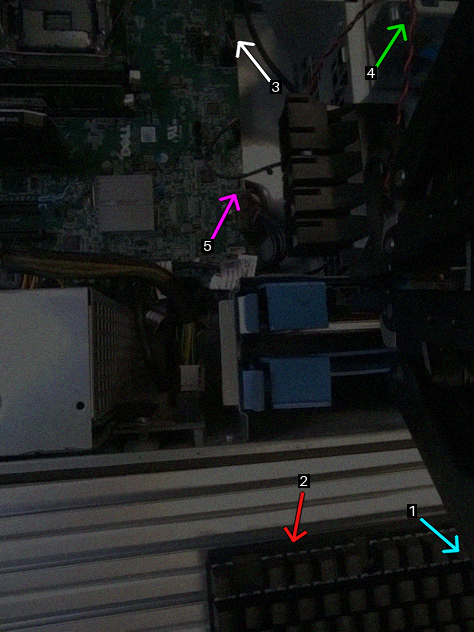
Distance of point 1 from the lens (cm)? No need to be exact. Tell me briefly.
Point 1 sits 30 cm from the camera.

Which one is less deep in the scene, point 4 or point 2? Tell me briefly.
Between point 4 and point 2, the lens is nearest to point 4.

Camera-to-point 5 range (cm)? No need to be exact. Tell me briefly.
The estimated depth of point 5 from the camera is 31 cm.

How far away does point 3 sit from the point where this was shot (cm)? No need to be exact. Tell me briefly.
In this image, the depth of point 3 is roughly 34 cm.

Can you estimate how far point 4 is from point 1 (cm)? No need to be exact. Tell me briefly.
Straight-line distance, point 1 to point 4: 35 cm.

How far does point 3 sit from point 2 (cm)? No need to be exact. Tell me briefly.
Point 2 and point 3 are 42 cm apart.

